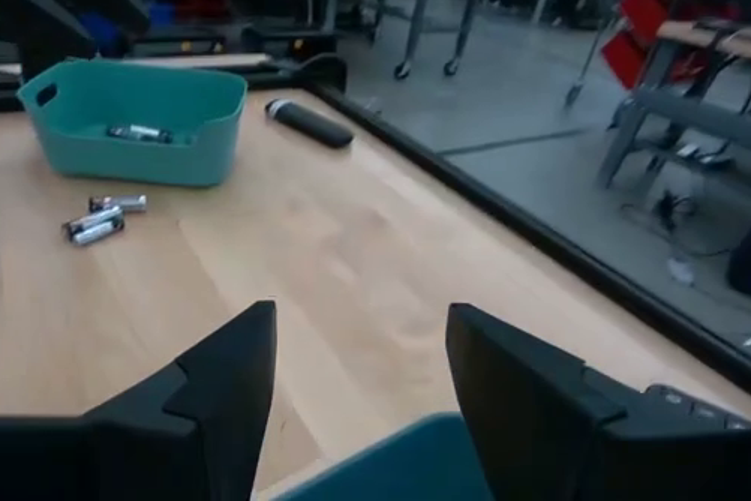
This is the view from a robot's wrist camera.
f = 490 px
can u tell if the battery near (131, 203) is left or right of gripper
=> left
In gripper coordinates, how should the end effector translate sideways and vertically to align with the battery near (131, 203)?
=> left: 18.3 cm, down: 7.4 cm
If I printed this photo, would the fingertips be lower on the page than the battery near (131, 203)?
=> yes
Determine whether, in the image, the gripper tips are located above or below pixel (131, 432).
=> above
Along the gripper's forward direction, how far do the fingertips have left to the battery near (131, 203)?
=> roughly 32.7 cm
